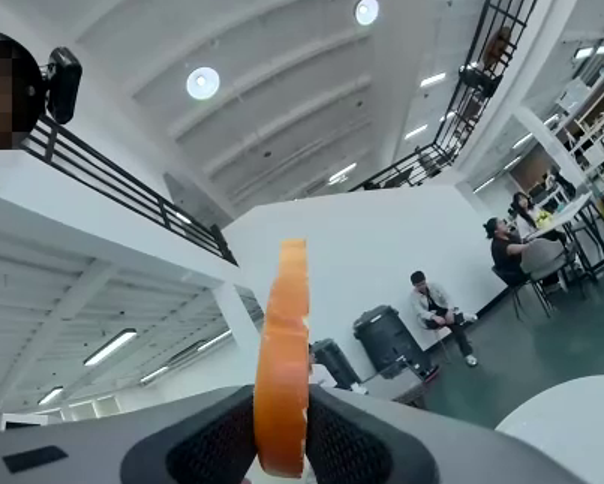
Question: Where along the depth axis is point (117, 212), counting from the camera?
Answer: 57.2 inches

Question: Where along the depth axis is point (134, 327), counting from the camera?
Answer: 105.3 inches

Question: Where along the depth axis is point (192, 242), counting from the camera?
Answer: 109.8 inches

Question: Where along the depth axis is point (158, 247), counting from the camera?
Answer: 67.9 inches

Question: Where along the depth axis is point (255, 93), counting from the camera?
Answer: 193.1 inches

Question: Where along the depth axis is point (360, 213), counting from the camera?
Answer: 144.3 inches

